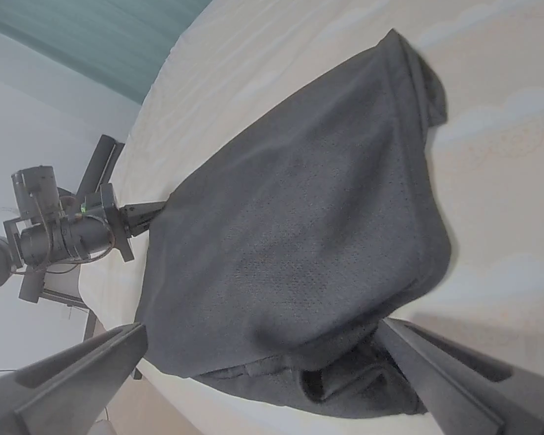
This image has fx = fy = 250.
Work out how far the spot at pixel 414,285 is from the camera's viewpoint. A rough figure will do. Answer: 10 centimeters
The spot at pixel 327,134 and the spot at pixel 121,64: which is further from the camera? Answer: the spot at pixel 121,64
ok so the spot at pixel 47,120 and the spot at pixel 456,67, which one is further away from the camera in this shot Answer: the spot at pixel 47,120
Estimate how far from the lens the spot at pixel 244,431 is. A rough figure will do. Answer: 14 centimeters
